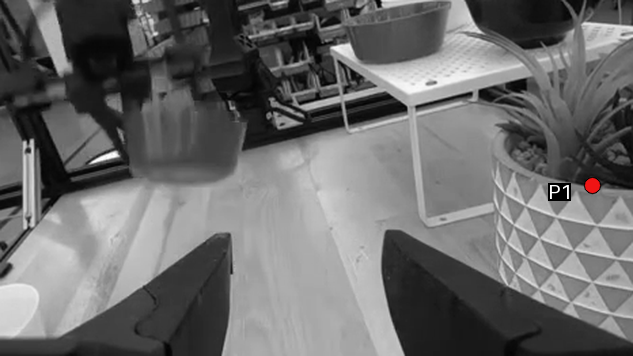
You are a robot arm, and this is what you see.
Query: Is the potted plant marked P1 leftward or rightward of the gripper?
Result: Right
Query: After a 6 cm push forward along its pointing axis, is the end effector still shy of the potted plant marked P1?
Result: Yes
